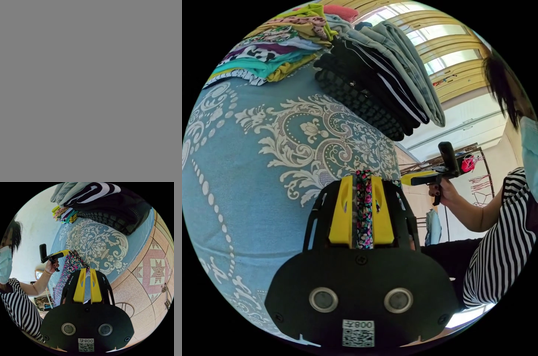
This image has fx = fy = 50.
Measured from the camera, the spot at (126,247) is 17.1 cm away.
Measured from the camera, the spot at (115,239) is 18.9 cm away.
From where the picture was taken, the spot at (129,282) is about 68.1 cm away.
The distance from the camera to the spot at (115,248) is 19.6 cm.
